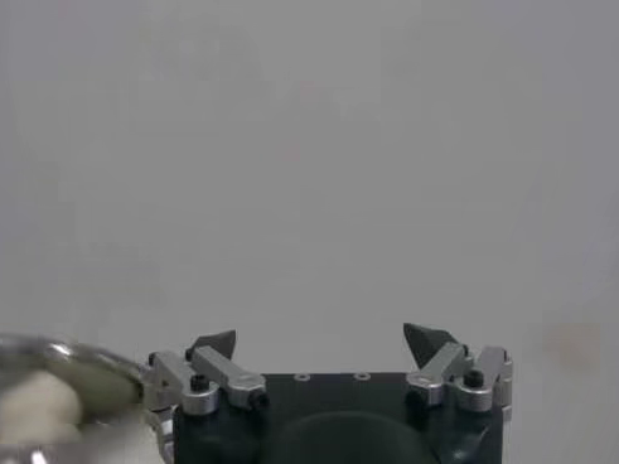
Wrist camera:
Input: whats closer to the camera the surface at (348,415) or the surface at (395,184)
Reply in plain English.
Output: Comparing the surface at (348,415) with the surface at (395,184), the nearer to the camera is the surface at (348,415).
Input: If you measured straight from the surface at (395,184) to the surface at (571,64) with a ruler, what would you get? Measure in cm. Reply in plain English.
Output: The straight-line distance between the surface at (395,184) and the surface at (571,64) is 28.5 centimetres.
Input: How far into the scene is the surface at (580,76), counting from the camera? Measure in cm. Reply in plain English.
Output: Judging by eye, the surface at (580,76) is 56.5 centimetres from the camera.
Input: Is it the surface at (28,291) or the surface at (51,351) that's closer to the camera? Reply in plain English.
Output: When the surface at (28,291) and the surface at (51,351) are compared by distance to the camera, the closer is the surface at (51,351).
Input: what is distance of the surface at (571,64) to the camera
Measure in cm. Reply in plain English.
Output: The range from the camera to the surface at (571,64) is 57.0 centimetres.
